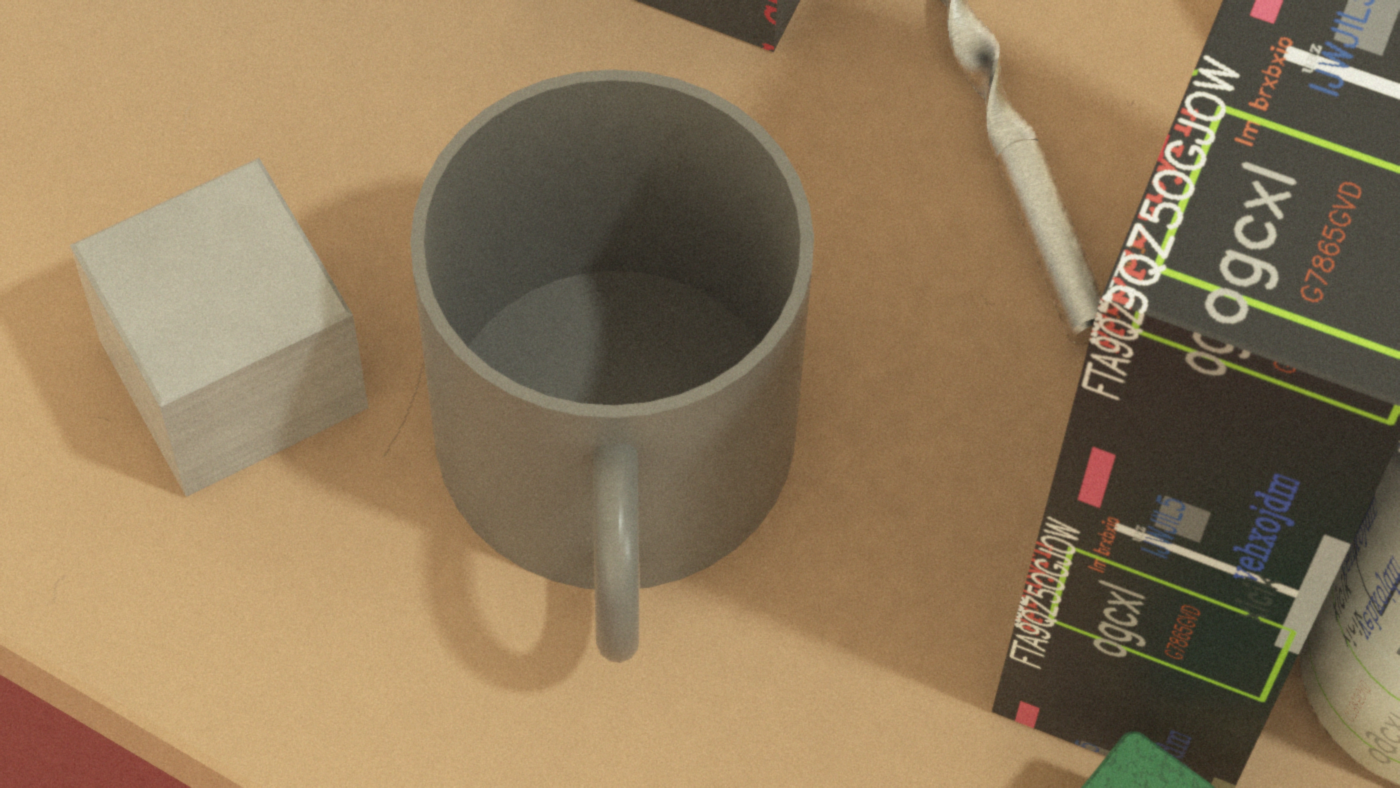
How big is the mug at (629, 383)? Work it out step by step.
True span ≈ 12.7 cm
Opposite edges: (590, 71), (655, 585)
Span in pixels = √((655 - 590)² + (585 - 71)²) = 518 px
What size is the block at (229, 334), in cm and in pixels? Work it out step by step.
True span ≈ 6.9 cm
Opposite edges: (164, 201), (285, 448)
Span in pixels = √((285 - 164)² + (448 - 201)²) = 275 px
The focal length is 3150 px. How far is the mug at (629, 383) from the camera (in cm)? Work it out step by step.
Distance = focal length · true span / span in pixels = 3150 · 12.7 / 518 = 77.2 cm
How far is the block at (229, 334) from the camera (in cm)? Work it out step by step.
Distance = focal length · true span / span in pixels = 3150 · 6.9 / 275 = 79.0 cm
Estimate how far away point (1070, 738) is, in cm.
74.7
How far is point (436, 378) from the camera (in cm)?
72.2
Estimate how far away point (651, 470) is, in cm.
71.0
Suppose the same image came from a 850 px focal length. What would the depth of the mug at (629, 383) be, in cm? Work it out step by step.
Distance = focal length · true span / span in pixels = 850 · 12.7 / 518 = 20.8 cm
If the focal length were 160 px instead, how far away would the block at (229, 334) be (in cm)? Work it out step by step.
Distance = focal length · true span / span in pixels = 160 · 6.9 / 275 = 4.0 cm
